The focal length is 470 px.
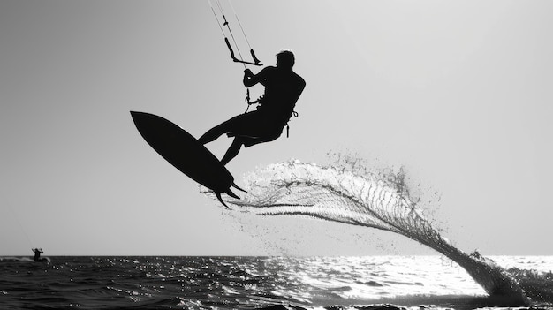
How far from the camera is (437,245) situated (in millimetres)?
15766

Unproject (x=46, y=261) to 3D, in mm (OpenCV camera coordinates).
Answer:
(-23969, 11134, 48906)

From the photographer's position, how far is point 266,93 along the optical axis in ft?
32.0

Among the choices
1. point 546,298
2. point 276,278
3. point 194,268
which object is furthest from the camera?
point 194,268

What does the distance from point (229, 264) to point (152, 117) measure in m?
37.1

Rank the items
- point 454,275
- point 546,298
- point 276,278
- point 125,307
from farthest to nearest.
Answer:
point 454,275
point 276,278
point 546,298
point 125,307

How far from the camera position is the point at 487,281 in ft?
53.3

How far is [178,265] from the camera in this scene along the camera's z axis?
41594mm

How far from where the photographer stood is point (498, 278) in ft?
50.9

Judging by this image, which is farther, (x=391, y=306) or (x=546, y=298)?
(x=546, y=298)

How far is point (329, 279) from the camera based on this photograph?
22.0 m

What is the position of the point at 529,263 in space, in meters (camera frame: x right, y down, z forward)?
(31.95, 13.72, 59.28)

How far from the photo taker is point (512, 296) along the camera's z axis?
14531 mm

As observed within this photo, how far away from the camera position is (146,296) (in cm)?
1361

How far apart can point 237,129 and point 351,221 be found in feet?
21.9

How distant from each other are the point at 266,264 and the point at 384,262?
1992cm

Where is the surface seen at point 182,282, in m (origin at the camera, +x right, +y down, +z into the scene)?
(-3.85, 5.21, 19.22)

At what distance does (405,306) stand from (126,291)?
8.67 metres

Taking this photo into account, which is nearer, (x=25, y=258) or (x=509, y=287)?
(x=509, y=287)

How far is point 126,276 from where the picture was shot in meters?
22.6

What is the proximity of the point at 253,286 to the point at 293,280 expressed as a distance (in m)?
4.00

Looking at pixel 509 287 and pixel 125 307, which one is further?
pixel 509 287

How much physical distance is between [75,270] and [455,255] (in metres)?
23.4
